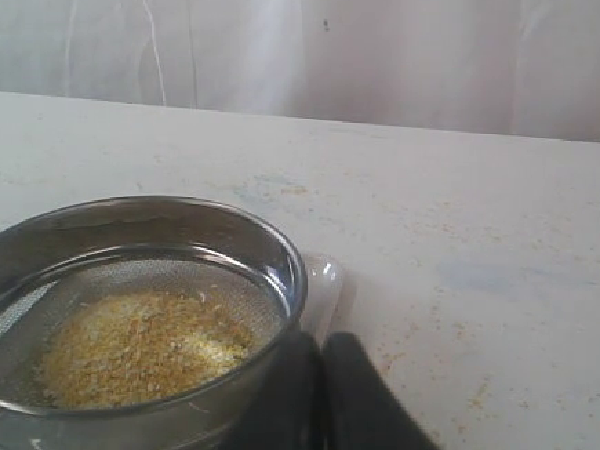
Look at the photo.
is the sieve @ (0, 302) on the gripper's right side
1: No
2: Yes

1: No

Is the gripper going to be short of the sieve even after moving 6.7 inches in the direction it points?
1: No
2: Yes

2: Yes

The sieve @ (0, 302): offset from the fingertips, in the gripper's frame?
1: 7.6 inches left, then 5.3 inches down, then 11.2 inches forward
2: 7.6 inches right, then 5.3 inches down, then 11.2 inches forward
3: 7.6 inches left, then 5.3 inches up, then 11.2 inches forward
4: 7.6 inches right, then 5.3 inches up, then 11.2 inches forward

1: 7.6 inches left, then 5.3 inches down, then 11.2 inches forward

